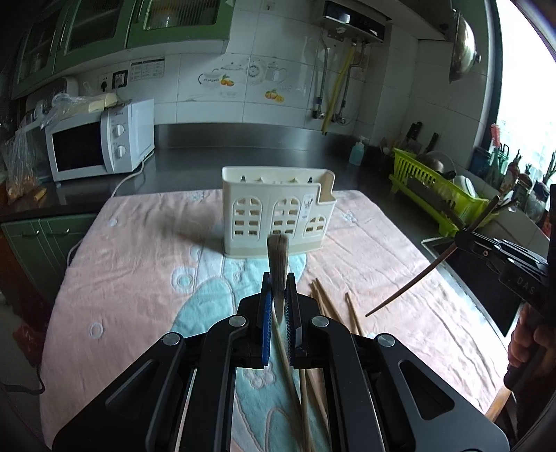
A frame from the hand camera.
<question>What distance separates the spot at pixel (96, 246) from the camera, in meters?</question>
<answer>About 0.314 m.</answer>
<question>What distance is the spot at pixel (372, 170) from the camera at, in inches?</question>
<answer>41.2 in, roughly.</answer>
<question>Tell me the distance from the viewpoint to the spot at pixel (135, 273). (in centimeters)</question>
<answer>The depth is 29.2 cm.</answer>
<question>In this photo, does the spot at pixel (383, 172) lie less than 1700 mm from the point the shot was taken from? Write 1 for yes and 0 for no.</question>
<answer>1</answer>
